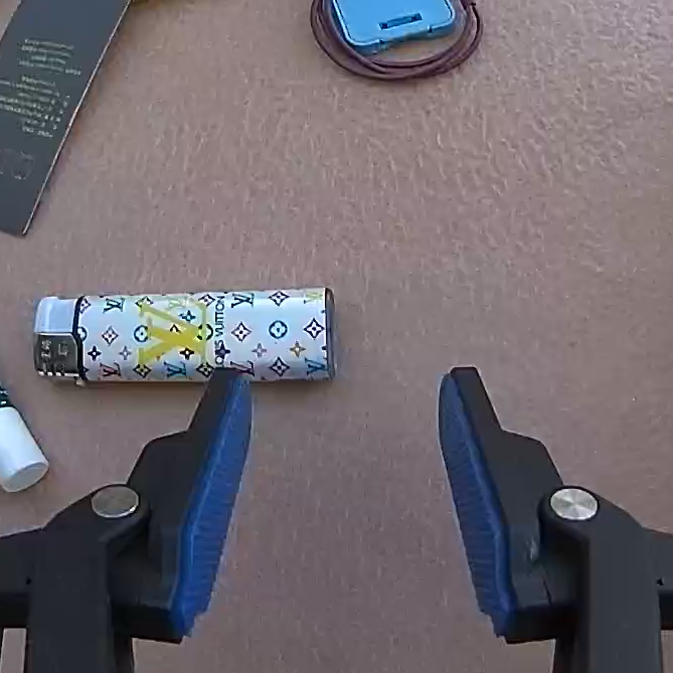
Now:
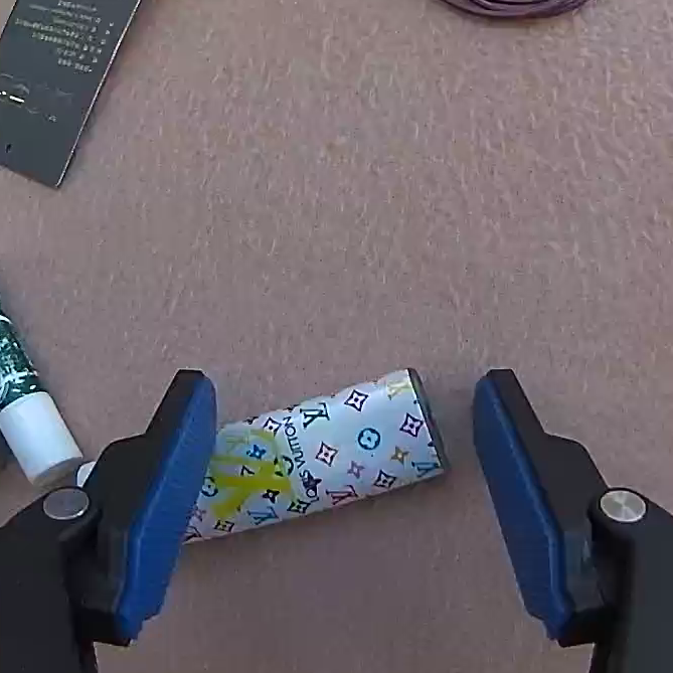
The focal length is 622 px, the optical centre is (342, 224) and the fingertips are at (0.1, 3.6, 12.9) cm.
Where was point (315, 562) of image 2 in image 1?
[261, 543]
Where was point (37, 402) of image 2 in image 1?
[7, 416]
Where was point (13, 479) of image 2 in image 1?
out of view
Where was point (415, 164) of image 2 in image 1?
[324, 201]
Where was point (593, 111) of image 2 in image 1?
[471, 149]
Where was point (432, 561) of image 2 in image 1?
[360, 532]
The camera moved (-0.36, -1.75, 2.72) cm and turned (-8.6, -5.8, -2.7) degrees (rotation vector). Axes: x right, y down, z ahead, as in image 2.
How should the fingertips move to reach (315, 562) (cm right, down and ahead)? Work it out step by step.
In image 1: (261, 543)
Lens distortion: significant, but it mostly cancels in the depth
Without the rotation = (261, 543) rotated by (8.6, 5.8, 2.7) degrees = (316, 428)
Parallax in y = 428 - 562 = -134 px
Pixels from centre = 428 - 224 = 204 px
Depth = (focal length * move down - pixels from centre * move ahead) / parallax = (622 * (-1.75) - 204 * 2.72) / (-134) = (-1088.5 - 554.88) / (-134) = -1643.38 / (-134) = 12.3 cm
Right of the camera ~ -0.6 cm
Down from the camera ~ 7.5 cm
Offset = (right, down, depth) - fingertips = (-0.6, 7.5, 12.3) - (0.1, 3.6, 12.9) = (-0.7, 3.9, -0.6) cm
Would closing now pinch that exact spot? no
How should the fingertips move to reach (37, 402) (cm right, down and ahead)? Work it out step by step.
In image 1: (7, 416)
Lens distortion: significant, but it mostly cancels in the depth
Without the rotation = (7, 416) rotated by (8.6, 5.8, 2.7) degrees = (87, 298)
Parallax in y = 298 - 402 = -104 px
Pixels from centre = 298 - 224 = 74 px
Depth = (focal length * move down - pixels from centre * move ahead) / parallax = (622 * (-1.75) - 74 * 2.72) / (-104) = (-1088.5 - 201.28) / (-104) = -1289.78 / (-104) = 12.4 cm
Right of the camera ~ -6.9 cm
Down from the camera ~ 4.0 cm
Offset = (right, down, depth) - fingertips = (-6.9, 4.0, 12.4) - (0.1, 3.6, 12.9) = (-7.0, 0.4, -0.5) cm
Would closing now pinch that exact spot? no
